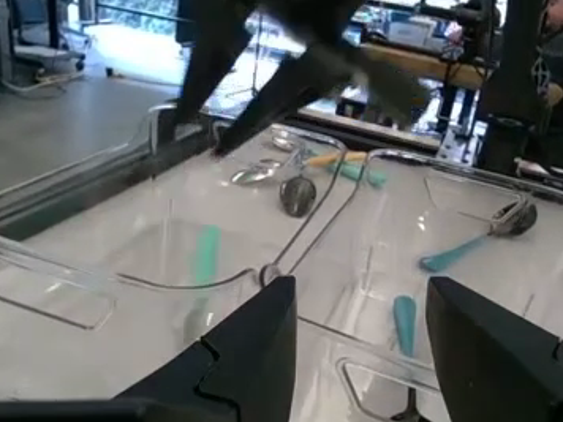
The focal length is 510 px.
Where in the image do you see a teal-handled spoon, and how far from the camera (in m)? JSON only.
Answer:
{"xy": [405, 364], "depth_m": 0.181}

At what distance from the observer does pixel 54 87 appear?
13.298 feet

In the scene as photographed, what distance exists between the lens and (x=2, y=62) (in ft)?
11.597

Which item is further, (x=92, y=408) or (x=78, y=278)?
(x=78, y=278)

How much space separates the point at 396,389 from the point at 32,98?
3984mm

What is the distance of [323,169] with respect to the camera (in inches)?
25.23

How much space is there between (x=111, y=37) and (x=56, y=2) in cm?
66.1

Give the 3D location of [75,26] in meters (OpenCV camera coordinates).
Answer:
(-1.914, -1.724, 4.874)

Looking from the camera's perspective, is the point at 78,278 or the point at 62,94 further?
the point at 62,94

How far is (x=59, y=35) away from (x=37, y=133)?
5.989 feet

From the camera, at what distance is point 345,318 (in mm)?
370

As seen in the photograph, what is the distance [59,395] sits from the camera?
0.903 ft

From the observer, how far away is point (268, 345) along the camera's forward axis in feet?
0.245

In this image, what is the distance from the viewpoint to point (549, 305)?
1.371 ft

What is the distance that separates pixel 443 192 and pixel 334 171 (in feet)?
0.455

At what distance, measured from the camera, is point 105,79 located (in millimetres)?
4487

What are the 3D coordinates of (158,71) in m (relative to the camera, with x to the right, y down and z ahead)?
(-1.122, -1.284, 4.797)

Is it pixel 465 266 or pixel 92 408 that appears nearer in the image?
pixel 92 408
